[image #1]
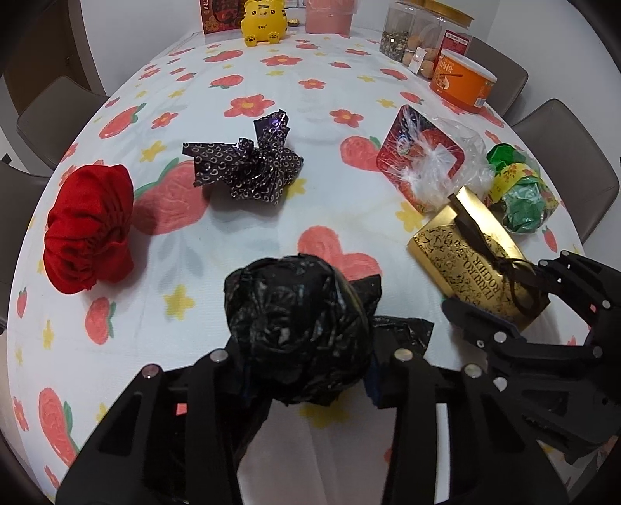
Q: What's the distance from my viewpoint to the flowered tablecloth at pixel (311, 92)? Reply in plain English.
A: Judging by eye, the flowered tablecloth at pixel (311, 92) is 23.5 centimetres from the camera.
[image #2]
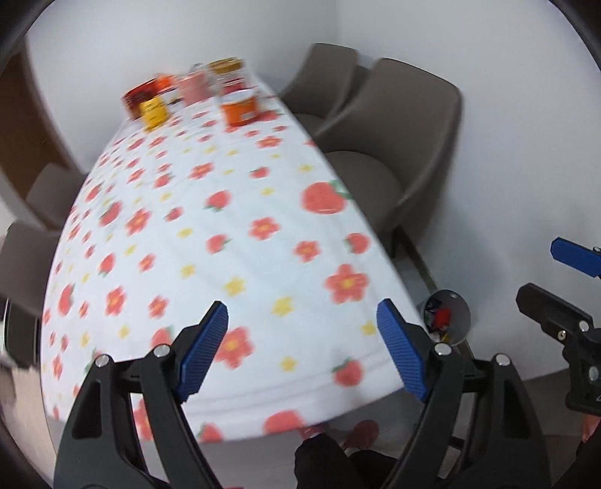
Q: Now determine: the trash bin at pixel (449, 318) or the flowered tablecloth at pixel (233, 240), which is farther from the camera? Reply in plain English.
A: Of the trash bin at pixel (449, 318) and the flowered tablecloth at pixel (233, 240), the more remote from the camera is the trash bin.
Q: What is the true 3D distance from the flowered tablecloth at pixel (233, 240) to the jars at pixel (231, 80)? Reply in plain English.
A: The vector from the flowered tablecloth at pixel (233, 240) to the jars at pixel (231, 80) has a length of 49.2 centimetres.
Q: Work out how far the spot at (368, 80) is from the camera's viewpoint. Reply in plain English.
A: Judging by eye, the spot at (368, 80) is 68.8 centimetres from the camera.
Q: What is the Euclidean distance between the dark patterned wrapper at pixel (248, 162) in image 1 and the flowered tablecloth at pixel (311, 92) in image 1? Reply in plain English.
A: As the crow flies, the dark patterned wrapper at pixel (248, 162) in image 1 to the flowered tablecloth at pixel (311, 92) in image 1 is 17.8 centimetres.
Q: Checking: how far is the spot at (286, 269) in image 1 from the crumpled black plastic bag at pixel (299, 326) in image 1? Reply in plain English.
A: The spot at (286, 269) in image 1 and the crumpled black plastic bag at pixel (299, 326) in image 1 sit about 2.0 centimetres from each other.
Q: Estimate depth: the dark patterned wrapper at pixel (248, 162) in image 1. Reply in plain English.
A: The range from the camera to the dark patterned wrapper at pixel (248, 162) in image 1 is 12.6 centimetres.
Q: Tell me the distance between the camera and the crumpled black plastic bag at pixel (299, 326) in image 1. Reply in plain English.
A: The crumpled black plastic bag at pixel (299, 326) in image 1 sits 7.1 centimetres from the camera.
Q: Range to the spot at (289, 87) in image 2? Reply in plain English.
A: Judging by eye, the spot at (289, 87) in image 2 is 105.4 centimetres from the camera.
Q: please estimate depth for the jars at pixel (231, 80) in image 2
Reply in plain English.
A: The estimated depth of the jars at pixel (231, 80) in image 2 from the camera is 50.2 centimetres.
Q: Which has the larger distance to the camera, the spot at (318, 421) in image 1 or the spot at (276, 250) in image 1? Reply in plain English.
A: Of the two, the spot at (318, 421) in image 1 and the spot at (276, 250) in image 1, the farther is the spot at (276, 250) in image 1.
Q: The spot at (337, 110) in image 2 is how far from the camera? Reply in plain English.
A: From where the picture was taken, the spot at (337, 110) in image 2 is about 83.2 centimetres away.
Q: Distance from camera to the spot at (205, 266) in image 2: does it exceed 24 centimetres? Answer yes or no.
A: yes
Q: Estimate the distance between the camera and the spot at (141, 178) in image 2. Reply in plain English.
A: Looking through the camera, the spot at (141, 178) in image 2 is about 46.4 centimetres away.
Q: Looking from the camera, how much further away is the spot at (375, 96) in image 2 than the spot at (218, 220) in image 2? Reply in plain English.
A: Along the optical axis, the spot at (375, 96) in image 2 is offset behind the spot at (218, 220) in image 2 by 34.9 centimetres.
